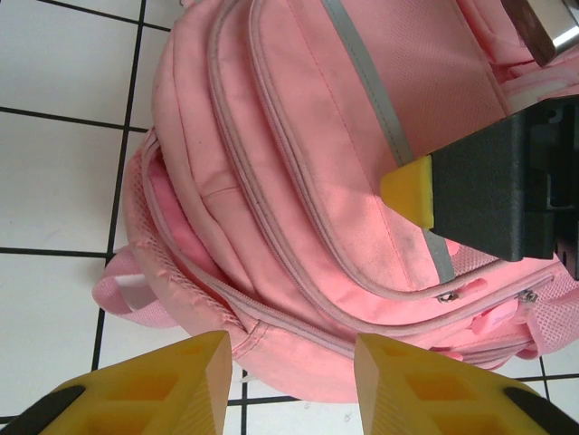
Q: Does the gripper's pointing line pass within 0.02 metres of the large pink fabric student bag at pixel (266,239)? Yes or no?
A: no
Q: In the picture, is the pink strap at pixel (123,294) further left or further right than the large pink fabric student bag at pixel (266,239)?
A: left
